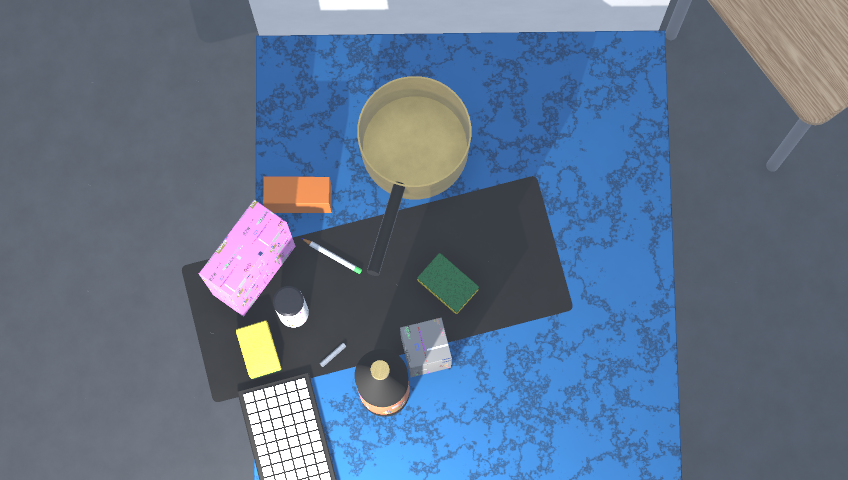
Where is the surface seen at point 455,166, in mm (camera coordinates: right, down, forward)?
(57, -132, 3449)

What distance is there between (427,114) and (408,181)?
12.9cm

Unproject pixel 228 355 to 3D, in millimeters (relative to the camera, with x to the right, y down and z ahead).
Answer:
(-346, 204, 3388)

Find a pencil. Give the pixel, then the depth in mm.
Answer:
(333,256), 3413 mm

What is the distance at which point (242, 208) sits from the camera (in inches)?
169.84

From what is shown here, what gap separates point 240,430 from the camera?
166.05 inches

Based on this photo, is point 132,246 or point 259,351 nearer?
point 259,351

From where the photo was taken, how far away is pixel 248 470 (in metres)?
4.201

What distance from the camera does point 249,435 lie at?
3.347 meters

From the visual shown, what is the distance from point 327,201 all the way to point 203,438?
1044 mm

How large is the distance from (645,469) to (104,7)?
1805 mm

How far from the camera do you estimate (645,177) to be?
344.7 centimetres

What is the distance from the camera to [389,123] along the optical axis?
11.366 ft

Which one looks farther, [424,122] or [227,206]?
[227,206]

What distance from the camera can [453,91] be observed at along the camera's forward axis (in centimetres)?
336.1

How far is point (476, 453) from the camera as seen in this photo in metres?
3.353

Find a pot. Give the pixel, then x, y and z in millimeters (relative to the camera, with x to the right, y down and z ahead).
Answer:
(411, 145), at (-23, -171, 3456)

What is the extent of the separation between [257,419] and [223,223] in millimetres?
1033
